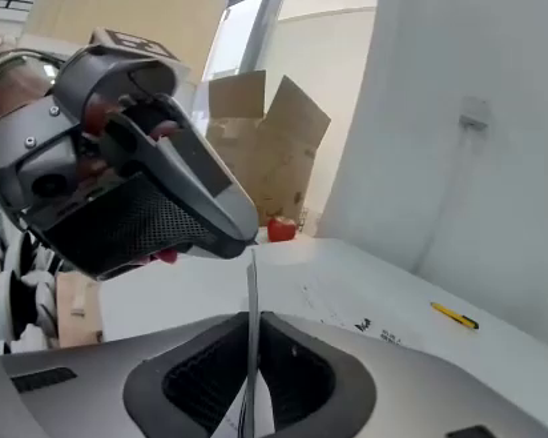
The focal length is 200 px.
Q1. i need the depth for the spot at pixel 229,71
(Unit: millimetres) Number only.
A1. 1402

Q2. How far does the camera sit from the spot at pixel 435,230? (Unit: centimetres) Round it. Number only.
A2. 50

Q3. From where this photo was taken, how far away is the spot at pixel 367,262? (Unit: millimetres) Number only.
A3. 484

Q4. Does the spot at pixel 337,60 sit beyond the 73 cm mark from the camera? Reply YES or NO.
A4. YES.

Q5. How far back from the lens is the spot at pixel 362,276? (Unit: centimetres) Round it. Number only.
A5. 40

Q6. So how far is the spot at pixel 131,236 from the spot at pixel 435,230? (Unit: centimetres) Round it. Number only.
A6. 69

